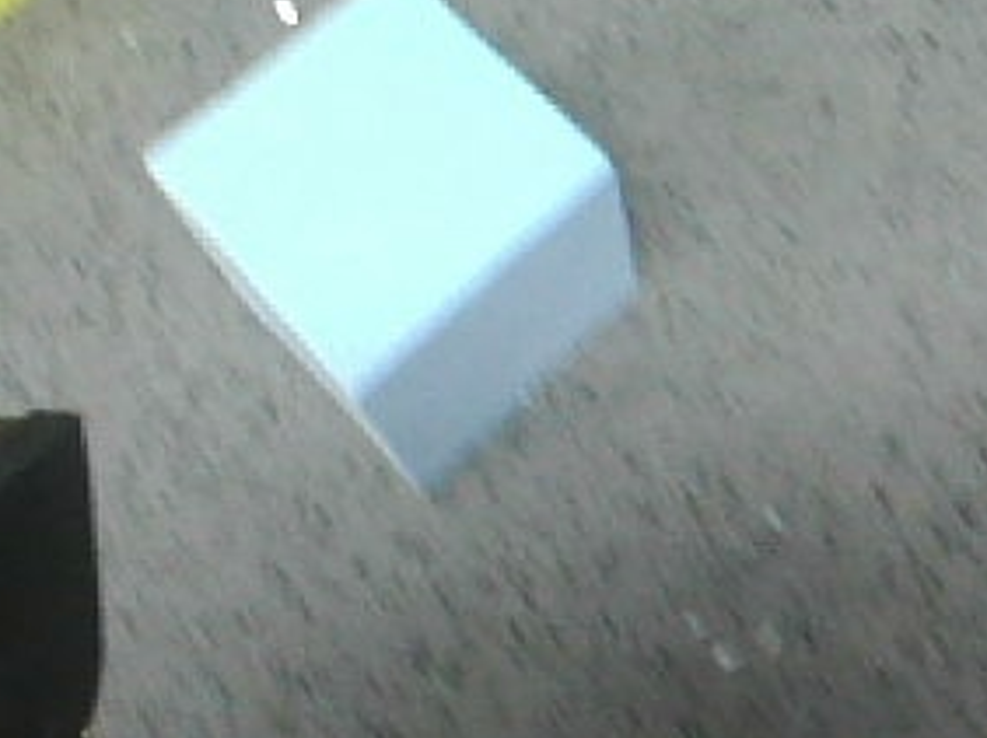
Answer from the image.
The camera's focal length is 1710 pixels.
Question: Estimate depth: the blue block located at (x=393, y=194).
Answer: 0.297 meters

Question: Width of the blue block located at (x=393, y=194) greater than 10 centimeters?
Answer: nope

